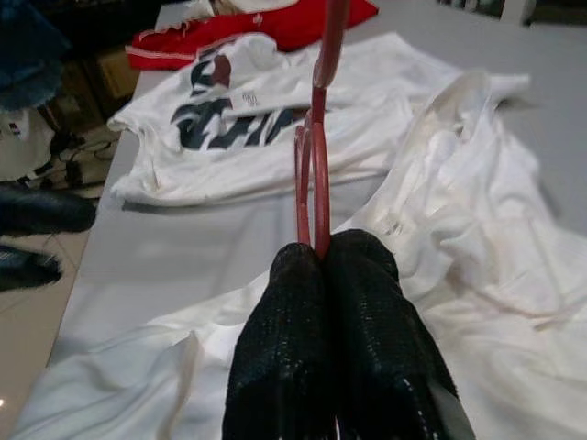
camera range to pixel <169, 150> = 41.5 centimetres
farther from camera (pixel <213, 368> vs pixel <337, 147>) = pixel <337, 147>
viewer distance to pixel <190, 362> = 21.7 centimetres
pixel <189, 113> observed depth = 47.2 centimetres
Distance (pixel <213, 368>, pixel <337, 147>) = 24.0 centimetres
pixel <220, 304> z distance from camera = 25.0 centimetres
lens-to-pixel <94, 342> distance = 23.3 centimetres
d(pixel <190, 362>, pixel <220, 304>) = 4.3 centimetres
